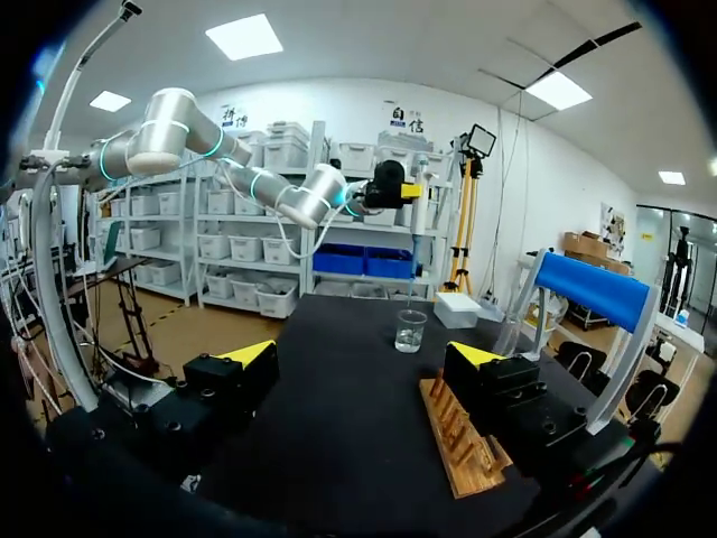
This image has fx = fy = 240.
Compute the depth of the rack at (465, 443) in camera coordinates.
(1) 14.0 centimeters (2) 23.0 centimeters (3) 8.5 centimeters
(2)
Where along the depth axis is the spot at pixel (468, 339), counting from the camera?
(1) 27.0 centimeters (2) 55.9 centimeters
(2)
how far away is the spot at pixel (439, 302) from the camera in this shot
(1) 68.8 centimeters (2) 17.0 centimeters (3) 34.2 centimeters (4) 138.5 centimeters
(1)
Is the spot at pixel (469, 274) nearer than 400 centimeters to the camera or not?
(1) Yes (2) No
(1)
Can you see whether the spot at pixel (229, 250) or the spot at pixel (400, 400) is farther from the camera?
(1) the spot at pixel (400, 400) (2) the spot at pixel (229, 250)
(2)
The spot at pixel (469, 274) and the rack at (465, 443): distance?
(1) 130.0 centimeters (2) 500.6 centimeters (3) 66.2 centimeters (4) 255.1 centimeters
(4)
Determine whether the spot at pixel (436, 421) or the spot at pixel (345, 207) is closer to the camera.
(1) the spot at pixel (345, 207) (2) the spot at pixel (436, 421)
(2)
